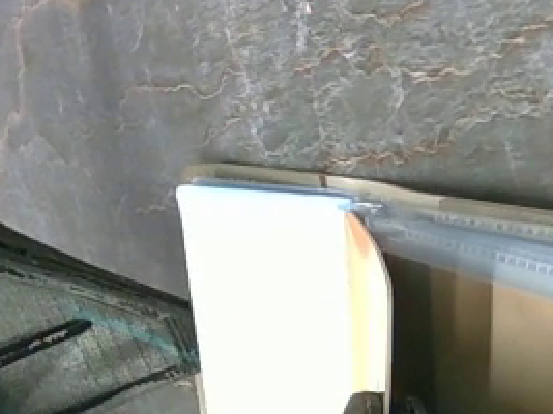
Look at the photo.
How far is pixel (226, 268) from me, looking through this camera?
203 mm
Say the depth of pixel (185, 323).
220 mm
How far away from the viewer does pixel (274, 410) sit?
197 mm
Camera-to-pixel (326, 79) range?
174 mm
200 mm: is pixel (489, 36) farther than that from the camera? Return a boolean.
false
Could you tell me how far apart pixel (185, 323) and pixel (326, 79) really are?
82 mm
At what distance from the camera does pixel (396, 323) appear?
154 mm
